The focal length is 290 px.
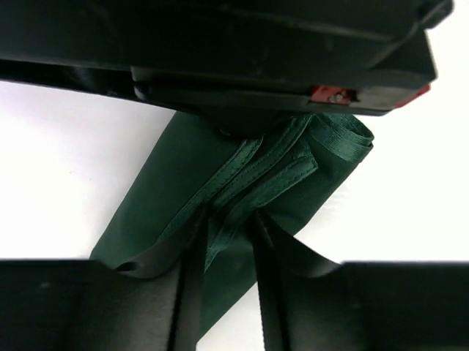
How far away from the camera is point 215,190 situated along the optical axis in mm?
136

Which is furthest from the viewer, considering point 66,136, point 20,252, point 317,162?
point 20,252

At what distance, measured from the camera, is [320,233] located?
165 millimetres

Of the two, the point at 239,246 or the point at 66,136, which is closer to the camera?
the point at 239,246

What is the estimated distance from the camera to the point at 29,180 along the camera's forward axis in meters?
0.189

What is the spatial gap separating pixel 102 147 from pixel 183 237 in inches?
3.97

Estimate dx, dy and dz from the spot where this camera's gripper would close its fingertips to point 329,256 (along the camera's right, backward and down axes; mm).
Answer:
(59, -20, 29)

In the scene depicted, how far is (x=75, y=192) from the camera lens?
186 mm

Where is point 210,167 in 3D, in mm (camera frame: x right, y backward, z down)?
(-11, -135, -4)

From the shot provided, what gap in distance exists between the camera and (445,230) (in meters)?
0.151

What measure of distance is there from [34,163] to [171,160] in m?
0.105

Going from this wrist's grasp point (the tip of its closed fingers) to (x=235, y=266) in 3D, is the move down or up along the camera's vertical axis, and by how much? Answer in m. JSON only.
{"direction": "down", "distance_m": 0.031}

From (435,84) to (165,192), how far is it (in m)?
0.136

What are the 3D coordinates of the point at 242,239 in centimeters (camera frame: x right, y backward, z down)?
(0.4, -14.7, 3.2)

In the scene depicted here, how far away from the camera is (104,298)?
35 millimetres

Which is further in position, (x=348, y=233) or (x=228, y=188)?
(x=348, y=233)

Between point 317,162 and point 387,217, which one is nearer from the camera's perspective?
point 317,162

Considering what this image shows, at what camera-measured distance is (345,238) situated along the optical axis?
6.43 inches

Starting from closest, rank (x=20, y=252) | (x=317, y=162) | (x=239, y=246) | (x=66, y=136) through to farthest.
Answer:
(x=317, y=162)
(x=239, y=246)
(x=66, y=136)
(x=20, y=252)

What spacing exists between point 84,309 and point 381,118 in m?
0.143

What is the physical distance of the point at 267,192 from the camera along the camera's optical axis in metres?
0.132

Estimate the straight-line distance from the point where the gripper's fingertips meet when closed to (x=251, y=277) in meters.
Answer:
0.043

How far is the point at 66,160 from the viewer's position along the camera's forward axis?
17.8 centimetres

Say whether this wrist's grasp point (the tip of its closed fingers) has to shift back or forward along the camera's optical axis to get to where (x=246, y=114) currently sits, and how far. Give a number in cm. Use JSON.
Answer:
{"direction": "back", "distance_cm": 4.2}

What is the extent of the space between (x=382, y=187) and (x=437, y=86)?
5.3cm

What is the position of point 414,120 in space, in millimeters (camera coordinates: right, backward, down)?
(85, -135, -27)

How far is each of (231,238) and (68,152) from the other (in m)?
0.115
